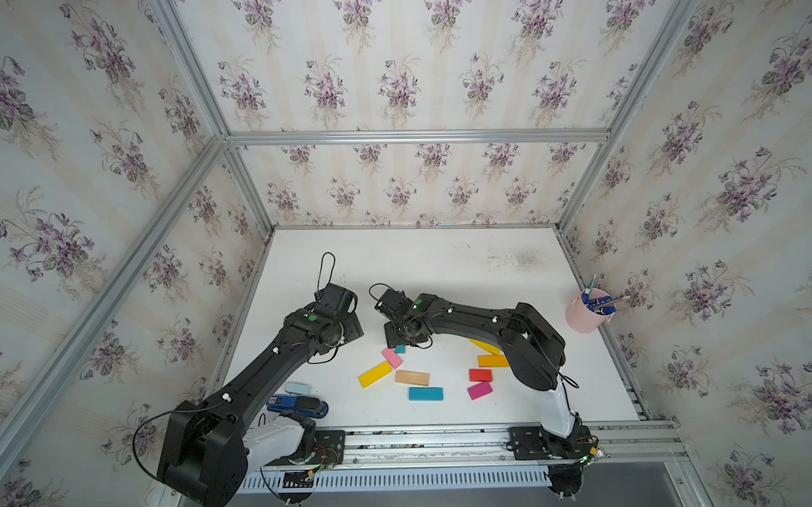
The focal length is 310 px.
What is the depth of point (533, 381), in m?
0.52
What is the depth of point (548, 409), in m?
0.60
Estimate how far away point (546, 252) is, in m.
1.16
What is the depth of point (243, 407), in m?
0.43
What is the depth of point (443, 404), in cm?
81.7
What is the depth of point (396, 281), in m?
1.10
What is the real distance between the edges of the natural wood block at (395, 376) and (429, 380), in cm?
9.4
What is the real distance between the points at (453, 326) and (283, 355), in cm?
30.5
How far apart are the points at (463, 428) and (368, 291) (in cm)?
42.3
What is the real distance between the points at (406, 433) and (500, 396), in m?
0.27
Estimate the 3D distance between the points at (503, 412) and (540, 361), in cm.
39.9
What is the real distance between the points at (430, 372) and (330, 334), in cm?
38.3
